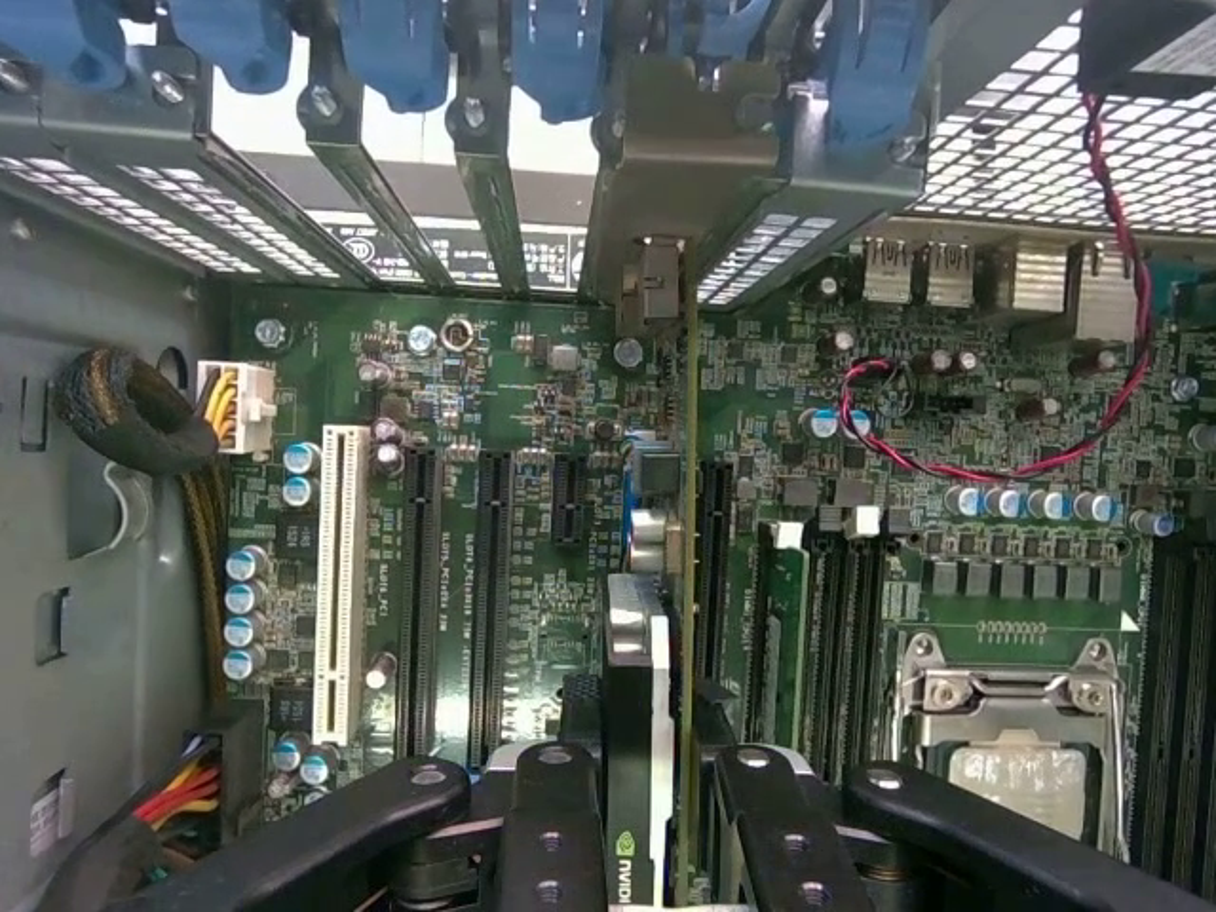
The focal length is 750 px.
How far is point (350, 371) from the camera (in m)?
0.21
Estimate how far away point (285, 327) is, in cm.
20.8
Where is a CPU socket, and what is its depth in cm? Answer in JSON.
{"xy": [1017, 730], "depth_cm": 22.1}
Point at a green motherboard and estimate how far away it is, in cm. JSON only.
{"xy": [512, 409], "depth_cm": 21.3}
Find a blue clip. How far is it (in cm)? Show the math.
Position in the image: (561, 46)
Edges: (513, 61), (603, 61)
Apparent size = 603 - 513 = 90 px
Physical size ≈ 1.1 cm
Distance from the camera = focal length · physical size / apparent size = 750 · 1.1 / 90 = 9.2 cm
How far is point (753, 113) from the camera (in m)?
0.10
